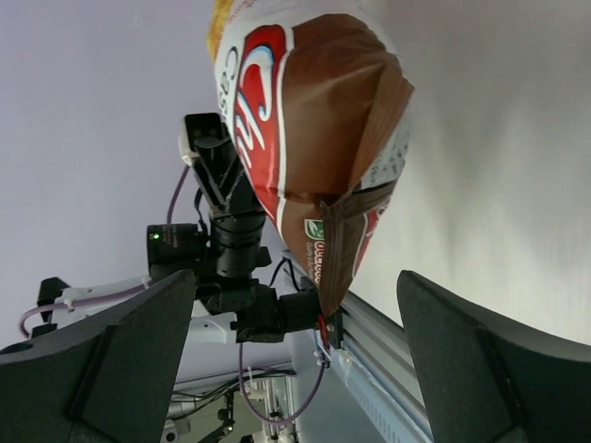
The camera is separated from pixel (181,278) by 13.1 cm.
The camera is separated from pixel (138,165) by 82.2 cm.
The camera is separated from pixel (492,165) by 21.9 cm.
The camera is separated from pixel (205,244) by 38.9 cm.
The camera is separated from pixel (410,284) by 12.9 cm.
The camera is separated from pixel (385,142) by 15.1 cm.
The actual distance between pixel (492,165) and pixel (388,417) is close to 30.9 cm.
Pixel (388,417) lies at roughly 40.0 cm from the camera.
